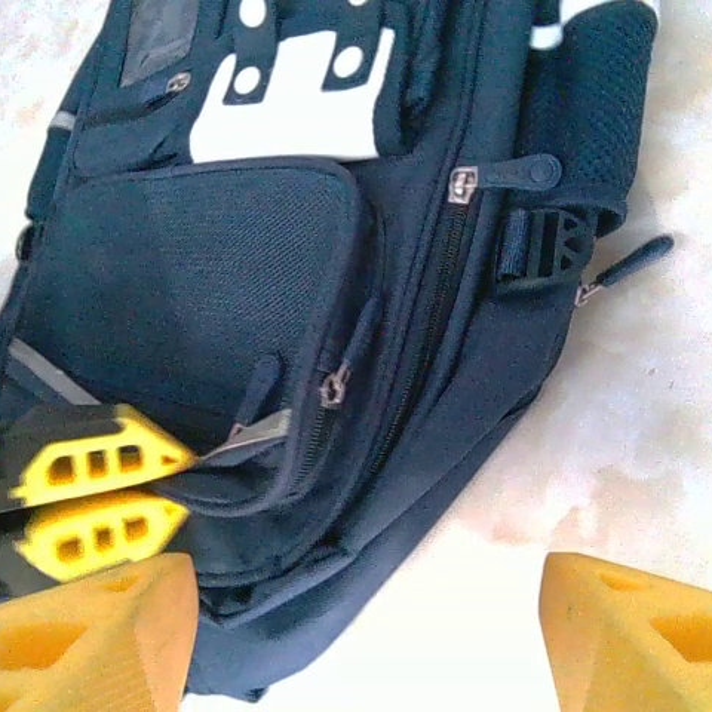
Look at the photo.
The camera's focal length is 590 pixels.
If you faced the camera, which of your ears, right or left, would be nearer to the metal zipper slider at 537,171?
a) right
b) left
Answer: b) left
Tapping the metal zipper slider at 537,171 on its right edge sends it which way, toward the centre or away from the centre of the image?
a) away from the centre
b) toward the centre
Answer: b) toward the centre
